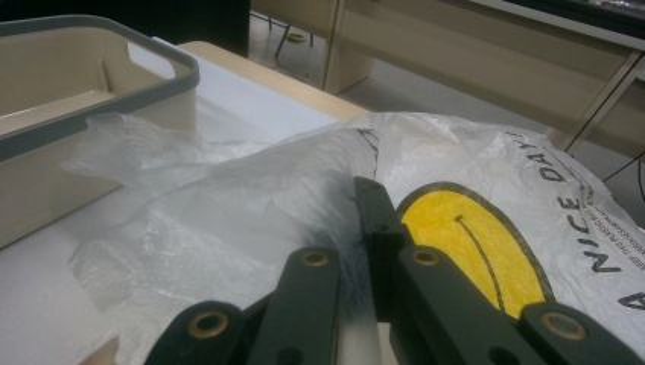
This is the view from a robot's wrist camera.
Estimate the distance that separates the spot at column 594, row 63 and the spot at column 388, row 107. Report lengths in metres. 0.984 m
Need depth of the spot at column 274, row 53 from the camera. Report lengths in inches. 86.4 in
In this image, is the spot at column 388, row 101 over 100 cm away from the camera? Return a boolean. true
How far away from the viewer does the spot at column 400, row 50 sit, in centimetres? 150.8 cm
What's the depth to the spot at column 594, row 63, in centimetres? 118.0 cm
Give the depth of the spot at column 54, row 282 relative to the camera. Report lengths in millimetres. 230 mm
